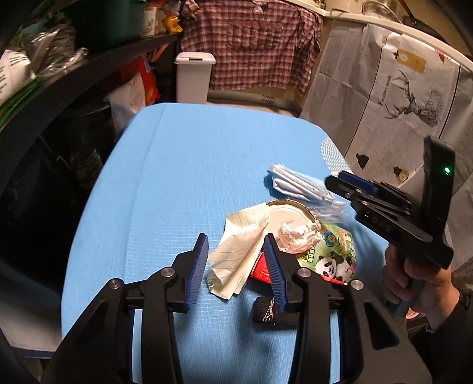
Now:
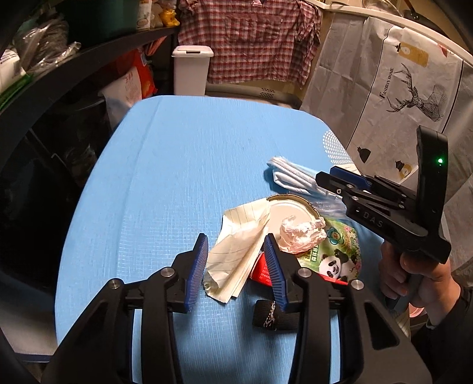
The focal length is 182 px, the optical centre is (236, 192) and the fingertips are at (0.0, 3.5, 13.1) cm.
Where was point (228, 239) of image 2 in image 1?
[230, 240]
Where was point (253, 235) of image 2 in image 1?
[254, 236]
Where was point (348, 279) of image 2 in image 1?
[343, 279]
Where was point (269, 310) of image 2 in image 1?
[268, 305]
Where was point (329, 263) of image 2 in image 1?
[325, 264]
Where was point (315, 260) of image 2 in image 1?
[312, 261]
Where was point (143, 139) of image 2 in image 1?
[149, 145]
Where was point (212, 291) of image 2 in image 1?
[215, 288]
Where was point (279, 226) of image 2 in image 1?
[277, 229]
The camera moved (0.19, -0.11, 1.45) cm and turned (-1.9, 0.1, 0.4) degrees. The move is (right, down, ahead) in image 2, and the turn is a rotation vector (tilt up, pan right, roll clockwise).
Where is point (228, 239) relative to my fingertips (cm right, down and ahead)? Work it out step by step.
Match in image 1: (230, 240)
Lens distortion: small
Corrected for the turn = (230, 240) rotated by (1.9, -0.1, -0.4) degrees = (230, 234)
Disparity in y = 234 - 239 = -5 px, too small to triangulate
Estimated depth ~ 12.9 cm
Right of the camera ~ -0.6 cm
Down from the camera ~ 3.5 cm
From the fingertips = (right, down, depth) - fingertips = (-0.6, 3.5, 12.9) - (0.0, 3.5, 13.1) = (-0.6, 0.0, -0.2) cm
Between the fingers? yes
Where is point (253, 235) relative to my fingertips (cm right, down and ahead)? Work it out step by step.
Match in image 1: (254, 236)
Lens distortion: small
Corrected for the turn = (254, 236) rotated by (1.9, -0.1, -0.4) degrees = (254, 230)
Disparity in y = 230 - 235 = -5 px, too small to triangulate
Estimated depth ~ 13.9 cm
Right of the camera = (x - centre x) * depth / focal length = (253 - 236) * 13.9 / 182 = 1.3 cm
Down from the camera = (y - centre y) * depth / focal length = (235 - 192) * 13.9 / 182 = 3.3 cm
From the fingertips = (right, down, depth) - fingertips = (1.3, 3.3, 13.9) - (0.0, 3.5, 13.1) = (1.3, -0.2, 0.8) cm
Between the fingers? maybe
